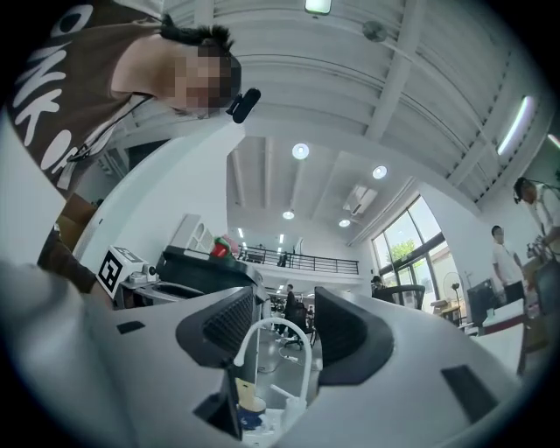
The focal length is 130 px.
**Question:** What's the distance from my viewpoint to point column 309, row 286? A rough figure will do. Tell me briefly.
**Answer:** It's roughly 6.6 m from the lens.

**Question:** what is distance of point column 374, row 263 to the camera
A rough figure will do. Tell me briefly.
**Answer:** 5.4 m from the camera.

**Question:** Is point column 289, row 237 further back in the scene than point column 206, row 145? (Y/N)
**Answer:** Y

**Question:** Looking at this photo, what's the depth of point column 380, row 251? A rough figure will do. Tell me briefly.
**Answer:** 5.4 m, roughly.

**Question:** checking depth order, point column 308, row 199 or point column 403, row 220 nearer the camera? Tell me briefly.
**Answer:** Point column 403, row 220 sits closer.

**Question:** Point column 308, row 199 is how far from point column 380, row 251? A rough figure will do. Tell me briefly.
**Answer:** Best guess: 4.4 m.

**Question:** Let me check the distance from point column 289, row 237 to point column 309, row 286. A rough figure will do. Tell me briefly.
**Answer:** 2.9 m

